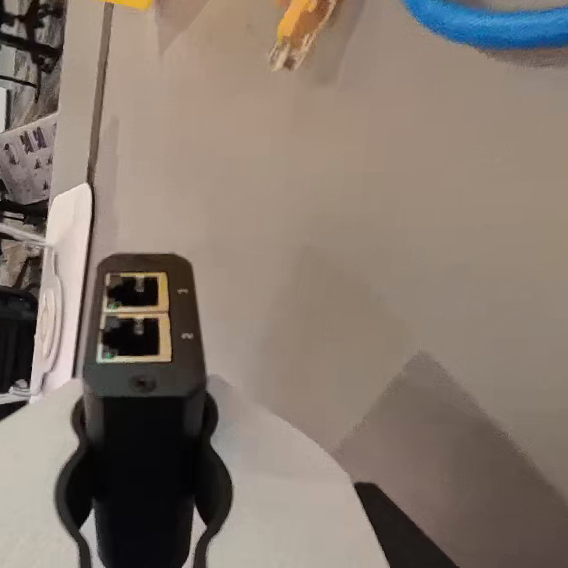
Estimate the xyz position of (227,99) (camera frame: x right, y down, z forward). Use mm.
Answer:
(-26, -70, 258)

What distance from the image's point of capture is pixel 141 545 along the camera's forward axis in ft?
0.339

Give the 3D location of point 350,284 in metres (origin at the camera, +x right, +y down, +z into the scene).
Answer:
(0.017, 0.003, 0.171)

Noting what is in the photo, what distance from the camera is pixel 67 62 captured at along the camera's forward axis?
566mm

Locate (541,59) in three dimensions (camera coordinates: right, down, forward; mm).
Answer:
(47, -40, 140)

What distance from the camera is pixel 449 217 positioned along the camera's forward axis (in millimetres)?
149

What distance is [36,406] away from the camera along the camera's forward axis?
0.336ft

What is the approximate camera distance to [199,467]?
9.9 centimetres

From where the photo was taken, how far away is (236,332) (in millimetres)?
219

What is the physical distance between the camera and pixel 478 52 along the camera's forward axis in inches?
6.06

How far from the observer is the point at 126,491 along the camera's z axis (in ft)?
0.317

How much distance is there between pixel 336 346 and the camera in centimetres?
17.0
